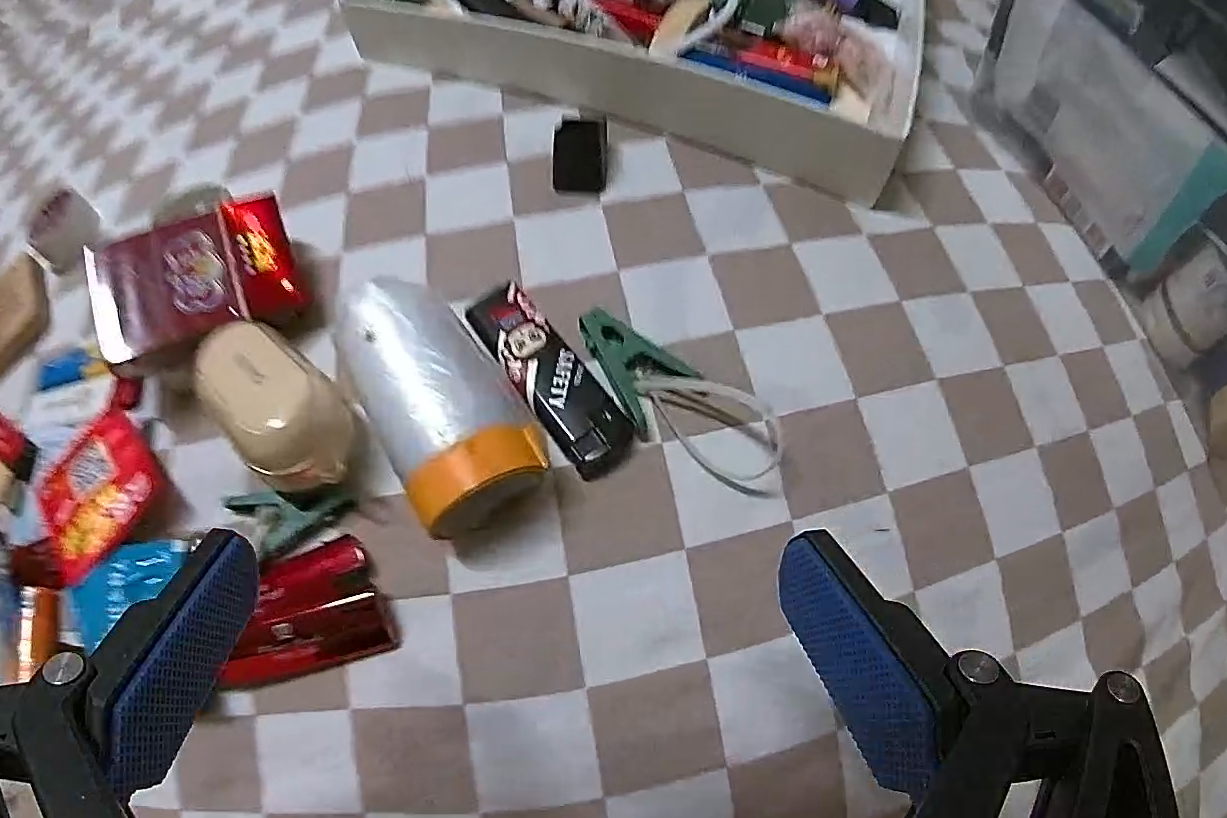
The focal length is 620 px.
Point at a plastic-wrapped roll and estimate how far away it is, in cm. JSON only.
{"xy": [463, 448], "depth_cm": 17.9}
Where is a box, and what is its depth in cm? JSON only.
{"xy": [691, 101], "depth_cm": 25.6}
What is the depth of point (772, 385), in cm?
21.8
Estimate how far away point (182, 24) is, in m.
0.400
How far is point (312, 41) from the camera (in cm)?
35.7
